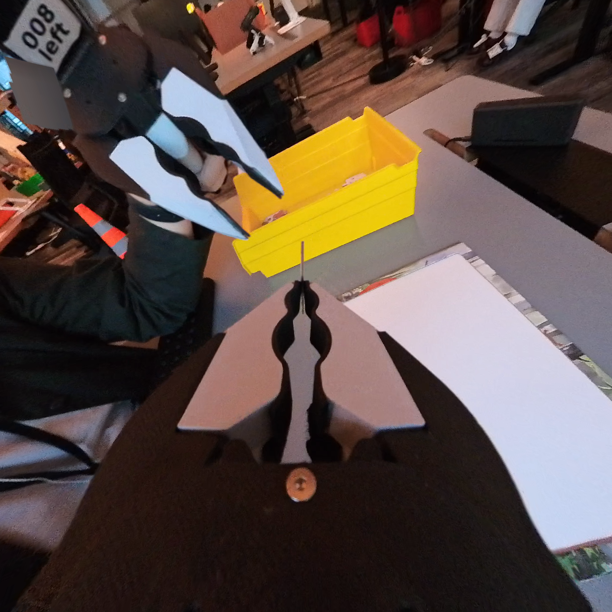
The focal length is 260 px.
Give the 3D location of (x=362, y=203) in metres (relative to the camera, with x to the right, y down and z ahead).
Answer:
(0.081, -0.147, 0.369)

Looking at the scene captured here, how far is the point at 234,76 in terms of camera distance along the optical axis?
1347 mm

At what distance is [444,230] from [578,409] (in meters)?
0.25

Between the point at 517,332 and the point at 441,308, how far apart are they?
0.242ft

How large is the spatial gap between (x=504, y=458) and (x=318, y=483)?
246mm

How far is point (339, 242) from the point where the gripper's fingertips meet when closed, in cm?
29.0

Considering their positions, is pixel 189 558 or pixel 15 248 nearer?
pixel 189 558

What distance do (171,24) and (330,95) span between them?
3185mm

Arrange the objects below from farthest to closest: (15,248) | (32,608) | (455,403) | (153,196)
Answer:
(15,248)
(153,196)
(455,403)
(32,608)

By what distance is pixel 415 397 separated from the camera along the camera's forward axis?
72mm

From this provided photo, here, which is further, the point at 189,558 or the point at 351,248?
the point at 351,248

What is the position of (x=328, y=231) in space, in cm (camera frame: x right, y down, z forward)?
(3.5, -11.5, 40.0)

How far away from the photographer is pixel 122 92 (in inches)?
6.32

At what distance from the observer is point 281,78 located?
11.426 feet

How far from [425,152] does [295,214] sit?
0.32 metres

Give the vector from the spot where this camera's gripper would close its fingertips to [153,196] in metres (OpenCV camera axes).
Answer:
(-0.093, -0.055, 0.006)

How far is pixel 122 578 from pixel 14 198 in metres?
3.37

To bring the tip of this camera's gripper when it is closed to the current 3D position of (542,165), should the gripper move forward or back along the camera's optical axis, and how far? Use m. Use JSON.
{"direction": "forward", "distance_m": 0.212}

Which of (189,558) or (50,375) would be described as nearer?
(189,558)

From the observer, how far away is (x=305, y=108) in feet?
9.90

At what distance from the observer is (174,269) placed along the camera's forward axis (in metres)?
0.35

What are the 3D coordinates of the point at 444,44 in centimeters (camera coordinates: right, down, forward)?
(137.0, -257.9, 253.5)

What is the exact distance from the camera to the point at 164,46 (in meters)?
0.16

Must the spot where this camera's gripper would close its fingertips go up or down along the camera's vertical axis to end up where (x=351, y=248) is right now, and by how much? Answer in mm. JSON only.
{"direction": "up", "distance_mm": 81}

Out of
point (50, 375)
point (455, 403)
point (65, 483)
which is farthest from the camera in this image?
point (50, 375)

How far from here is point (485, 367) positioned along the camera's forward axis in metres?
0.25

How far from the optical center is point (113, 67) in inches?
6.37
